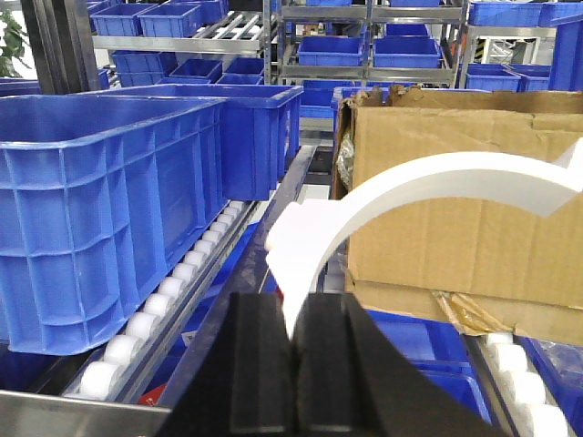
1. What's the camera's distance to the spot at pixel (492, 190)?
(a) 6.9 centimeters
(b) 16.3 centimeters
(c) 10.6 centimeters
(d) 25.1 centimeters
b
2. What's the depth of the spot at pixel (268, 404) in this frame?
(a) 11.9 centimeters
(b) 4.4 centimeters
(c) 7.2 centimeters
c
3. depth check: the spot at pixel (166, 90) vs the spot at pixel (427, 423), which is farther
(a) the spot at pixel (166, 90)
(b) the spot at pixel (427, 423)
a
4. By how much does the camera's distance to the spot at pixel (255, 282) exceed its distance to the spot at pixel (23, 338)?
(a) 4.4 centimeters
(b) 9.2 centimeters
b
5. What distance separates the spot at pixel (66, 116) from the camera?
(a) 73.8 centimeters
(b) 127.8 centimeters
a
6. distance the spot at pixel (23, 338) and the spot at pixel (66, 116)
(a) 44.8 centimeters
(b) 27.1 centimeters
a
